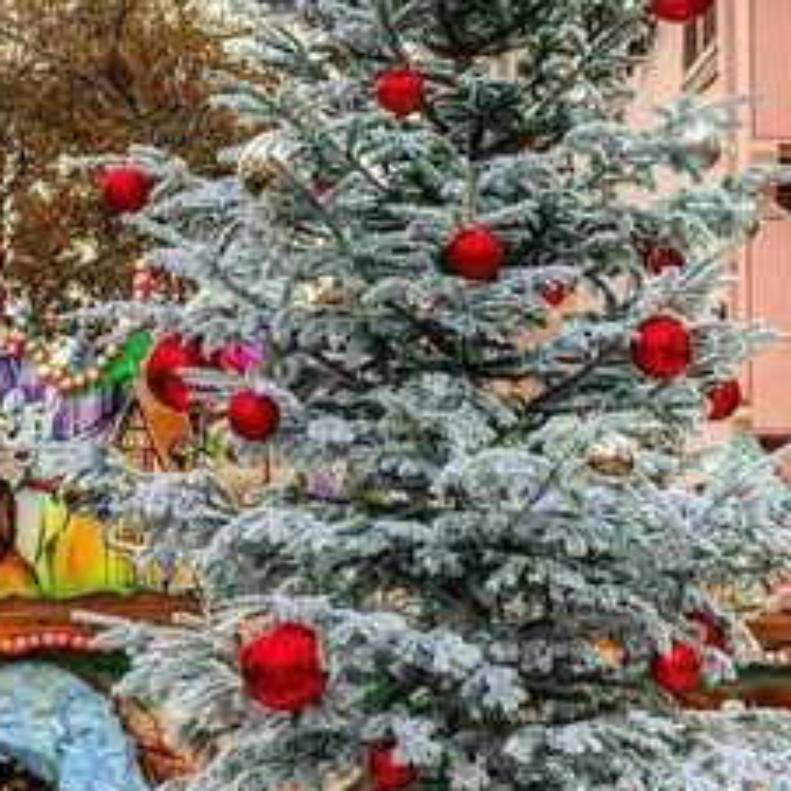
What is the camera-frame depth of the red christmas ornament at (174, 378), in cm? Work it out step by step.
Edges: (175, 333), (175, 412)
Physical size parallel to the image plane ~ 21.5 cm
Apparent size = 412 - 333 = 79 px
Focal length ~ 3300 px
Distance = focal length * physical size / apparent size = 3300 * 21.5 / 79 = 898.1 cm
